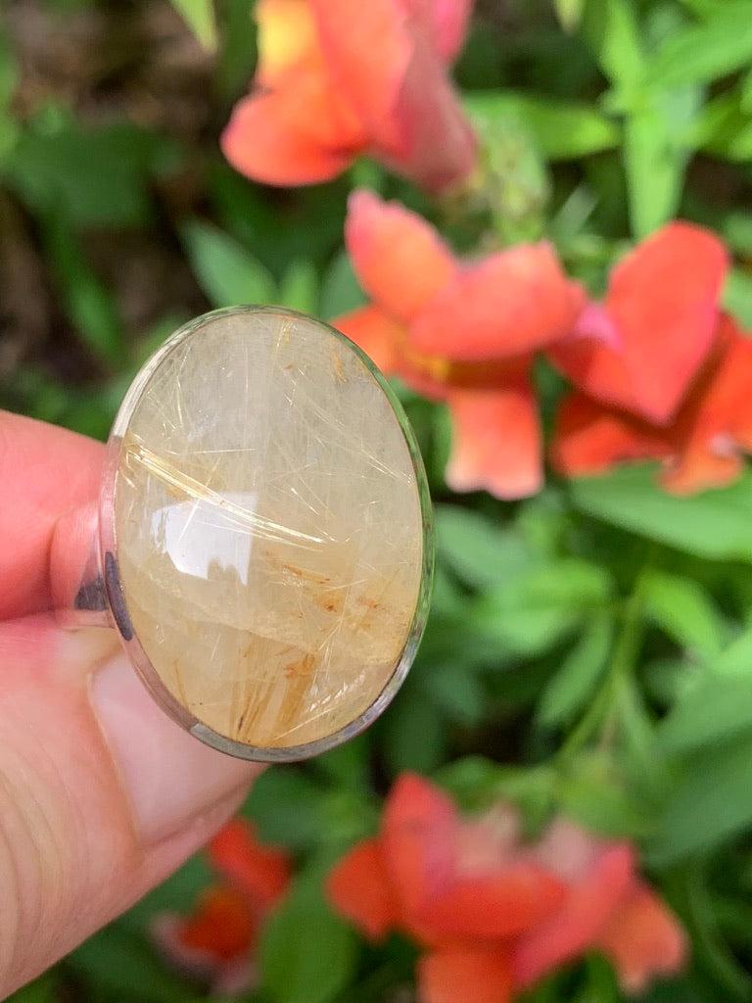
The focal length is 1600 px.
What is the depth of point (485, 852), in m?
0.15
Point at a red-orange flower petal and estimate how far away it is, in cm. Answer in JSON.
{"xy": [651, 325], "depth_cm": 14.1}
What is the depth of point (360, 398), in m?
0.12
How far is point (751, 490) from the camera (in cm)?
15.1
